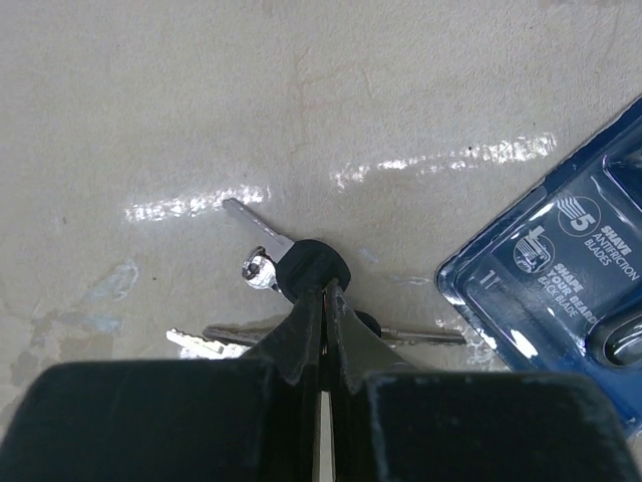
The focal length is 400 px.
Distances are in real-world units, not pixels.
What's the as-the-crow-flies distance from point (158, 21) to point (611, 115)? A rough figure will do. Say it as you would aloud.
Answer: eighteen centimetres
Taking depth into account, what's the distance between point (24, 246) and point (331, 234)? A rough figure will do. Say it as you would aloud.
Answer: fifteen centimetres
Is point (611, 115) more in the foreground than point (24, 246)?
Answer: yes
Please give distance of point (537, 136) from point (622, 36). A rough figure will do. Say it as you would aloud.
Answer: four centimetres
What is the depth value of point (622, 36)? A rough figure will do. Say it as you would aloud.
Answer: fourteen centimetres
